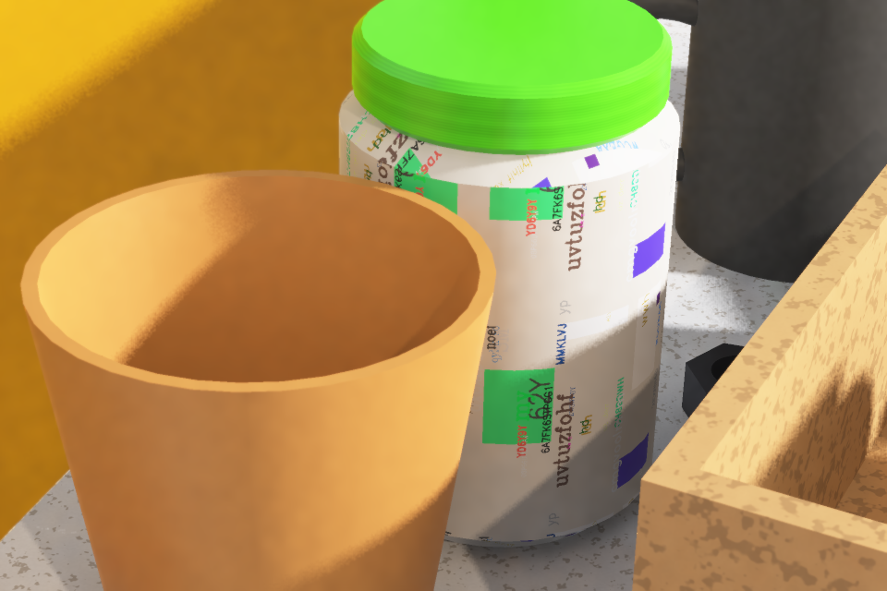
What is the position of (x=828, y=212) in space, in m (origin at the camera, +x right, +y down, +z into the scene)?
(0.108, -0.023, 0.528)

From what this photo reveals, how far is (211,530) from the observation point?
1.084ft

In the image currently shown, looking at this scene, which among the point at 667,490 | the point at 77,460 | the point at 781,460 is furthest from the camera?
the point at 781,460

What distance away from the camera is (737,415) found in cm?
33.5

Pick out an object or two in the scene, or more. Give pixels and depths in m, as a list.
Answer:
- jar (557, 223): 0.380 m

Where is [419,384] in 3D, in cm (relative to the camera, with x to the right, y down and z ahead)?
(-0.4, 1.5, 32.5)

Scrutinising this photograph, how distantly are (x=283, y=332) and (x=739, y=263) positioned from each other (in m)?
0.189

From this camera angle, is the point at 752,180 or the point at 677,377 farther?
the point at 752,180

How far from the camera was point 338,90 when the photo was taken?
145.8 cm

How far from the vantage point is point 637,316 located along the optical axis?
404 mm

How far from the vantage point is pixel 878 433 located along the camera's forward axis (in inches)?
18.13

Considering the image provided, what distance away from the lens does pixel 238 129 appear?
1294 millimetres

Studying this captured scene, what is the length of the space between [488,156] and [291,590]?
3.81 inches

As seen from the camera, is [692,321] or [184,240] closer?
[184,240]

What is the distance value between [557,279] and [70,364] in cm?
10.9

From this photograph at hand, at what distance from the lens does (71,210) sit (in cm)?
109.2

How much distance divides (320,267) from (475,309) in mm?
63

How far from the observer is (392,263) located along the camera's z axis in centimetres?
38.3
